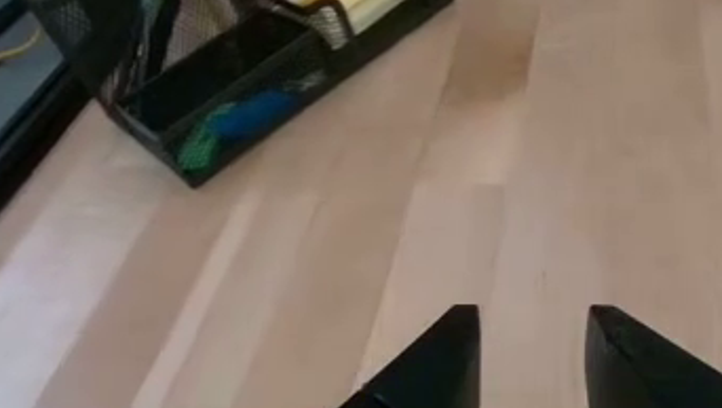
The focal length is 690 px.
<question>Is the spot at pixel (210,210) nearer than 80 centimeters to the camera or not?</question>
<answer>yes</answer>
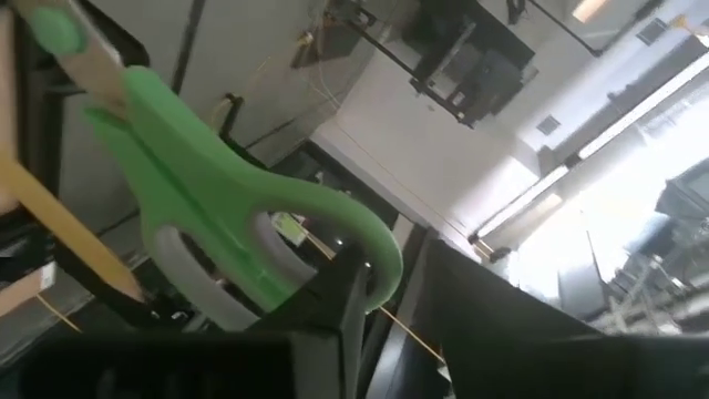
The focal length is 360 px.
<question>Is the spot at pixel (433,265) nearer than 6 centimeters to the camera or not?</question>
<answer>no</answer>
